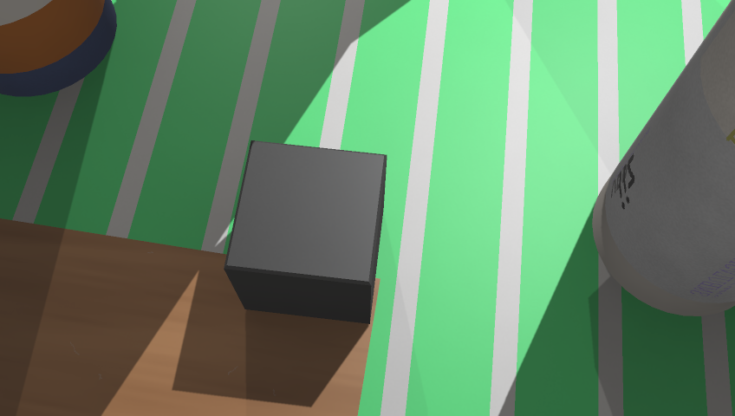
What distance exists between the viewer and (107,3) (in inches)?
10.85

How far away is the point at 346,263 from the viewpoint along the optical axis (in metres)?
0.200

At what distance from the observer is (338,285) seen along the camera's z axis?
20.1cm

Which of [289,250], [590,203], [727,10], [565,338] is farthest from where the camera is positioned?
[590,203]

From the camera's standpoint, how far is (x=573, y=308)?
0.780 feet

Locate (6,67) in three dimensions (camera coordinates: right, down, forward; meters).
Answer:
(-0.127, -0.050, 0.253)

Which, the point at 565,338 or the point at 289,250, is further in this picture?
the point at 565,338

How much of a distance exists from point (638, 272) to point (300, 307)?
0.351ft

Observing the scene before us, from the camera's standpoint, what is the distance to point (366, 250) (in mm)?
202

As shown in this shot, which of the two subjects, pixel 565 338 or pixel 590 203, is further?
pixel 590 203

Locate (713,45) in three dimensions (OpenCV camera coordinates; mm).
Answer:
(79, -37, 165)

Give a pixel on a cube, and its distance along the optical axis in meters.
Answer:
(308, 231), 0.204 meters

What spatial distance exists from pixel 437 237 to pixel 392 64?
7.3cm

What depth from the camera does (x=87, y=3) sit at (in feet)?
0.842

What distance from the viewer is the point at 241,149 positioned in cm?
26.2

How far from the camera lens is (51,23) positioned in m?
0.245

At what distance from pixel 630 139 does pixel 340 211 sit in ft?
0.401

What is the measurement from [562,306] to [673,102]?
8.0cm
